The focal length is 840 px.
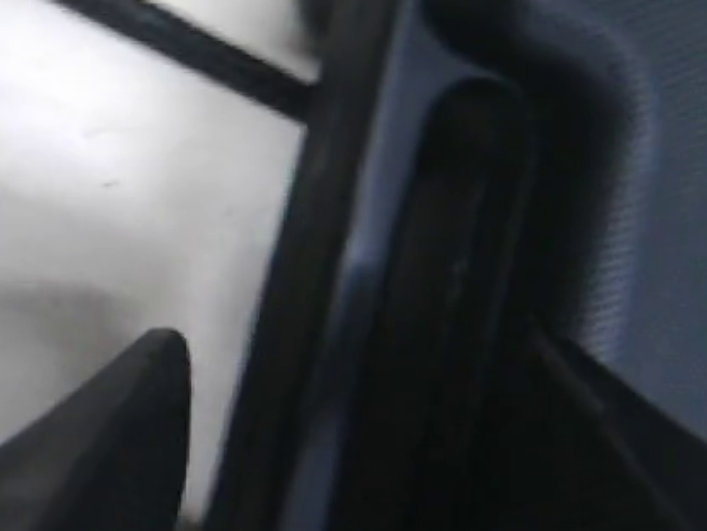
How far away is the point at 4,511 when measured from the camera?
0.231 feet

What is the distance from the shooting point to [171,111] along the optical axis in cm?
14.2

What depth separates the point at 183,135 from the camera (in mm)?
144

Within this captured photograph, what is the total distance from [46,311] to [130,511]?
0.054 m

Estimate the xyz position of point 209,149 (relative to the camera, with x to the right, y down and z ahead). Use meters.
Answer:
(-0.026, -0.021, 0.147)

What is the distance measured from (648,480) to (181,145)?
3.69 inches

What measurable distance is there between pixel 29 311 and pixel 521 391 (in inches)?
3.04

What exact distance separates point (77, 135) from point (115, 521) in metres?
0.068

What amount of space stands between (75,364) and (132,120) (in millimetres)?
42

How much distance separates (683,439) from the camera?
9.0 cm

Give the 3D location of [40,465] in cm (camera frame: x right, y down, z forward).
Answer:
(-2.9, 1.8, 8.0)

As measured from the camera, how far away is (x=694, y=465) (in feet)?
0.276

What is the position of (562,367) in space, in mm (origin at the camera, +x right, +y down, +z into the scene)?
(25, 12, 105)

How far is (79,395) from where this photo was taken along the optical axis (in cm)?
9.4

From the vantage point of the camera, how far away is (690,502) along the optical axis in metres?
0.077

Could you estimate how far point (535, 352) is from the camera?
0.111 meters

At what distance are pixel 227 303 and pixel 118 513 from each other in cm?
6.9

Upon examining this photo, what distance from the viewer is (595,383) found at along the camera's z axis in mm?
101
